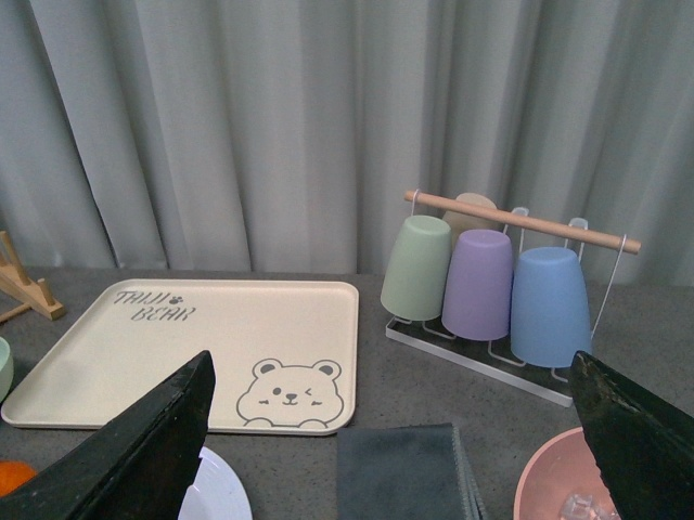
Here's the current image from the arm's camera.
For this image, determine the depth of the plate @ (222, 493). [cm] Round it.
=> approximately 35cm
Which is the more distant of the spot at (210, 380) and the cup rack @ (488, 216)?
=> the cup rack @ (488, 216)
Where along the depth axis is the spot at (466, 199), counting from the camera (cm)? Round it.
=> approximately 57cm
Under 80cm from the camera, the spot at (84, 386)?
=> yes
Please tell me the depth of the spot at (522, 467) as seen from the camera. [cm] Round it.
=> approximately 40cm
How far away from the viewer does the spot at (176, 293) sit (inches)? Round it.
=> approximately 26in
